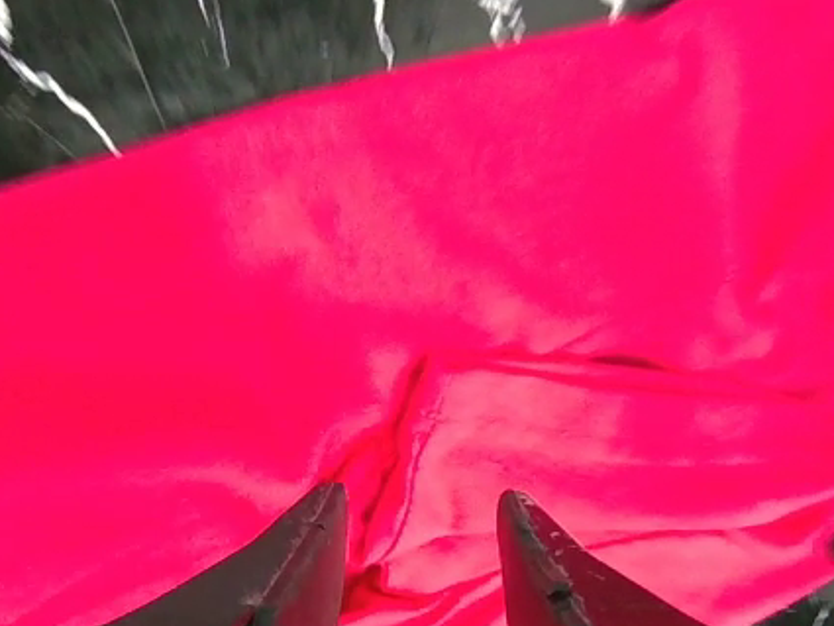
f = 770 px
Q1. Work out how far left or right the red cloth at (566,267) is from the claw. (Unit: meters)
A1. 0.039 m right

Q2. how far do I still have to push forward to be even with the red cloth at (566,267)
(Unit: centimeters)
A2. 8.8 cm

